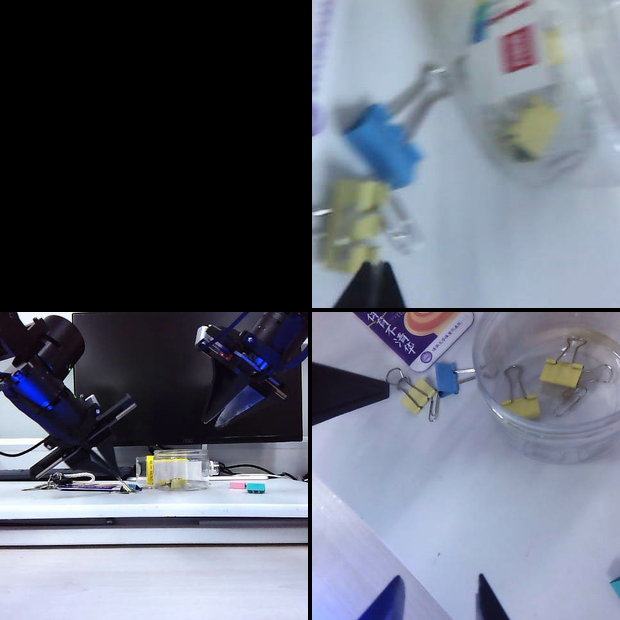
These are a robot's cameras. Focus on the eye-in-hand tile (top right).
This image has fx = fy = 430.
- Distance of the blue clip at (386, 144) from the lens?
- about 136 mm
